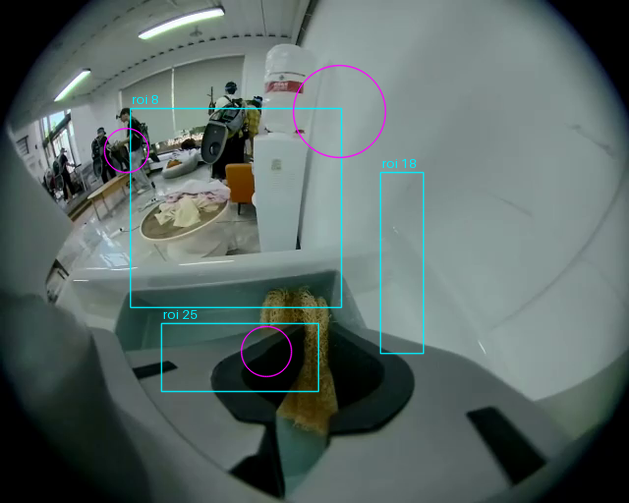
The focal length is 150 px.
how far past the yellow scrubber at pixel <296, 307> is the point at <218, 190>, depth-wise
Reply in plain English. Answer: 28.2in, approximately.
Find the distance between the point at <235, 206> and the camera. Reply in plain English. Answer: 61.5in or so.
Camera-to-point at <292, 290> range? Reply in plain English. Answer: The depth is 5.2in.
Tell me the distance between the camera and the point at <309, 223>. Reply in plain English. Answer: Depth: 34.0in.
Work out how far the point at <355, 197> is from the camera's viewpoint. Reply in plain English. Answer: 14.0in from the camera.
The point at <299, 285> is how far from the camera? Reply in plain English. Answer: Roughly 5.2in.
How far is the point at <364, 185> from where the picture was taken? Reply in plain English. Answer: 12.3in.
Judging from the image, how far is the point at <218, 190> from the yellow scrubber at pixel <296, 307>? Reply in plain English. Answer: Looks like 41.1in.
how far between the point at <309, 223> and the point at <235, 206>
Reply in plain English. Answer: They're about 46.4in apart.
